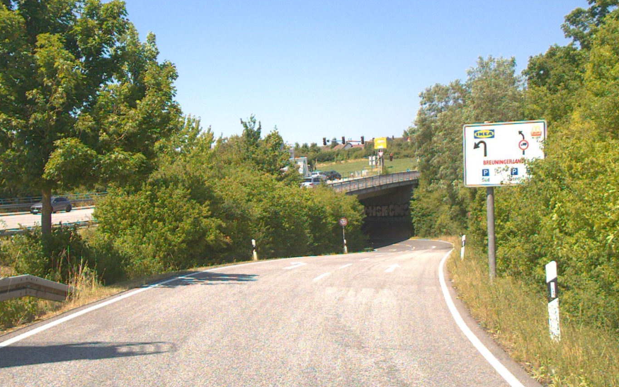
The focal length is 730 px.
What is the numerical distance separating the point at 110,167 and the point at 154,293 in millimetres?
2859

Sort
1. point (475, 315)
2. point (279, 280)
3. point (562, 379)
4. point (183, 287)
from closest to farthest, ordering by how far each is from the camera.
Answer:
1. point (562, 379)
2. point (475, 315)
3. point (183, 287)
4. point (279, 280)

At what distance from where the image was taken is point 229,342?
885 cm

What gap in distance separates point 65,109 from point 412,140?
39881 millimetres

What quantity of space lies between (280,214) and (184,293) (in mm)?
23748

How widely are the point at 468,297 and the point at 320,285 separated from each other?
4027 millimetres

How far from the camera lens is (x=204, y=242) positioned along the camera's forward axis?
26.3 m

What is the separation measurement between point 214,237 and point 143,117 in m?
10.3

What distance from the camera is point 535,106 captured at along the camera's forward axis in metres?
26.9

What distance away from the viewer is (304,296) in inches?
563

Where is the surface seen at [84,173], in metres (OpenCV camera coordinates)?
(-4.91, -0.43, 15.83)

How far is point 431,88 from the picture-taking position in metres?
55.5

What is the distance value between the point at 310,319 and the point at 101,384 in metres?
4.82

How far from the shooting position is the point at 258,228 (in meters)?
33.7

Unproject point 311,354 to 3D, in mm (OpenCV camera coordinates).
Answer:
(19, 1722, 8195)

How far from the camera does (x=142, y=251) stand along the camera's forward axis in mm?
22719

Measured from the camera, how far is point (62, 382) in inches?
256

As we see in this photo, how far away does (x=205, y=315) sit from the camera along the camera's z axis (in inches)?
439

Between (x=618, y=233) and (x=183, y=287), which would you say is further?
(x=183, y=287)

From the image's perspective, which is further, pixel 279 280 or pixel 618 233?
pixel 279 280

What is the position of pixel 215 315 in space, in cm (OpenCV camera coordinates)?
(-144, 178, 1110)

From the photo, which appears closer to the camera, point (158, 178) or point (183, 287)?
point (183, 287)

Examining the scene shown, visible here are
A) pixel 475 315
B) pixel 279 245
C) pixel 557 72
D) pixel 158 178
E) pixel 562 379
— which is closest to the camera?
pixel 562 379
